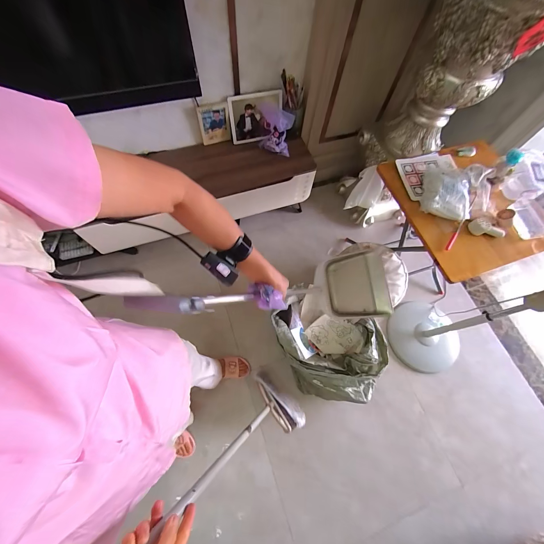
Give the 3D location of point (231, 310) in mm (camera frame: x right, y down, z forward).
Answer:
(-239, 227, 1487)

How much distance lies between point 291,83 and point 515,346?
1948 millimetres

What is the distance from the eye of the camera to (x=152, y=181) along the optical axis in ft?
1.111

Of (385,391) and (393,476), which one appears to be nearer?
(393,476)

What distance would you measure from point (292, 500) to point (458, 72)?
78.39 inches

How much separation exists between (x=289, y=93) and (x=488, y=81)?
2.612 ft

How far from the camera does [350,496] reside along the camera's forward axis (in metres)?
1.186

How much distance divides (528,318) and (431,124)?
5.478 ft

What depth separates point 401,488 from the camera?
3.873 feet

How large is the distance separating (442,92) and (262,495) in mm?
2003

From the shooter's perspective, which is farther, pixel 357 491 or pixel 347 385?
pixel 357 491

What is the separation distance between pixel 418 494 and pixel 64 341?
1.598 meters

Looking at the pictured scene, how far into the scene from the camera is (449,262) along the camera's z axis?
0.932m

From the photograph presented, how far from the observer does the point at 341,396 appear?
1.147m

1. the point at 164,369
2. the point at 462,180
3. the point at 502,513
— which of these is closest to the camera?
the point at 164,369

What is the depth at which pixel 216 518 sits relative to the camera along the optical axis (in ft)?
4.004

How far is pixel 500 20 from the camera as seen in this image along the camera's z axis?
779mm

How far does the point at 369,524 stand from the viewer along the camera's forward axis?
111.6 cm

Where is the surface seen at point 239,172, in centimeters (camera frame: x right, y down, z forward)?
(-17.5, -53.9, 137.1)

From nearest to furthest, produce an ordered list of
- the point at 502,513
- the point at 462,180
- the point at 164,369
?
the point at 164,369, the point at 462,180, the point at 502,513

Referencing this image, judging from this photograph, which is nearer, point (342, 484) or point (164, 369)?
point (164, 369)

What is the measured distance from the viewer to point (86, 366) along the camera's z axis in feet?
0.621

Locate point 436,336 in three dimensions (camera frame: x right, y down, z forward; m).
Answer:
(0.928, 0.362, 1.421)
